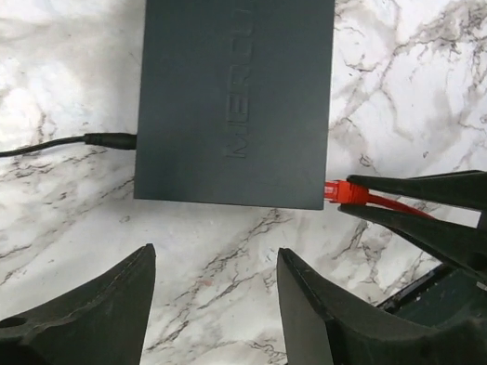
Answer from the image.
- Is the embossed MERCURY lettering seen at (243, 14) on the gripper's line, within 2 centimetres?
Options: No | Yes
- No
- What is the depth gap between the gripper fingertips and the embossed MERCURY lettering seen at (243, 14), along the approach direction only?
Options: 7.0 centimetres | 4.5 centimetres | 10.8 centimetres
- 10.8 centimetres
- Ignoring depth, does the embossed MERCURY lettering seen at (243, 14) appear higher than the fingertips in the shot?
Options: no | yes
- yes
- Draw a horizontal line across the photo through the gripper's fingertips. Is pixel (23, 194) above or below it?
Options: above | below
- above
